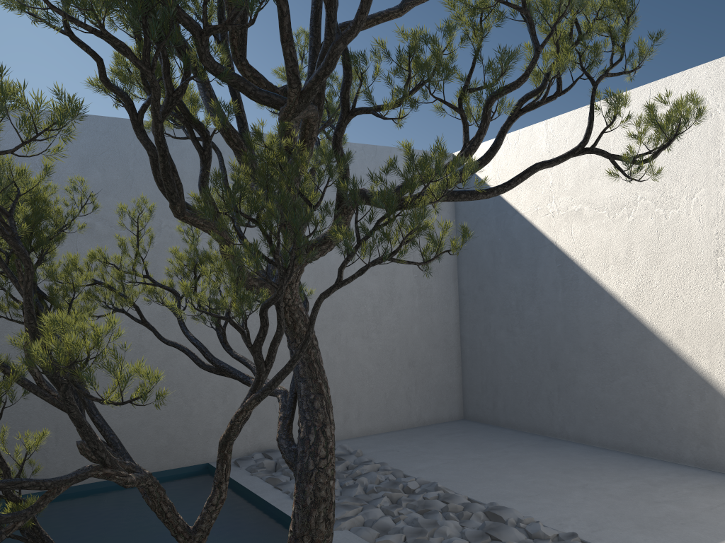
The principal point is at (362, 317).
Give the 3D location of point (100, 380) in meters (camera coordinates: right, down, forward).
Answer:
(-1.97, 0.48, 4.72)

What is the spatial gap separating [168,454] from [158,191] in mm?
2090

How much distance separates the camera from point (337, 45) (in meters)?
1.36

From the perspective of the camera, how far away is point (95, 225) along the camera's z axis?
4696 millimetres

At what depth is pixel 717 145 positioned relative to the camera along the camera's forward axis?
4142 millimetres

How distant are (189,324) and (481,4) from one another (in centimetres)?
390

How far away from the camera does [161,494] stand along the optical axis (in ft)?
6.70

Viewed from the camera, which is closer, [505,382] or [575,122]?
[575,122]

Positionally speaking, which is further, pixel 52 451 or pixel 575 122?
pixel 575 122

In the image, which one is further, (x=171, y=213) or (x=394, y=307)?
(x=394, y=307)

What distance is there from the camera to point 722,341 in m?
4.18

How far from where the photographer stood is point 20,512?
1403mm

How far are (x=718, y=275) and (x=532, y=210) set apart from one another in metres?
1.76

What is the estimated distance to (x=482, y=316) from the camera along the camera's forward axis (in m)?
6.19

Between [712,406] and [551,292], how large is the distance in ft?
5.25

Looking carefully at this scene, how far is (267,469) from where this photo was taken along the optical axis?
15.9ft

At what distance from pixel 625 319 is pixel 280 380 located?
374cm

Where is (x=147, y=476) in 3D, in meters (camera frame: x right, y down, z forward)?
(-0.69, 0.51, 2.00)

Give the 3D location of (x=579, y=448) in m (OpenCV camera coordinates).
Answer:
(1.75, 1.06, 5.05)

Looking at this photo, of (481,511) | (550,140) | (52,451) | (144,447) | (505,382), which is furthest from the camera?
(505,382)

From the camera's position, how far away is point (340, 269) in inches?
68.0

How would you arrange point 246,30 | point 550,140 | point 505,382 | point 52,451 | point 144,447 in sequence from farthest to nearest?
point 505,382 > point 550,140 > point 144,447 > point 52,451 > point 246,30

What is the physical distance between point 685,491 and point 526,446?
4.86 feet
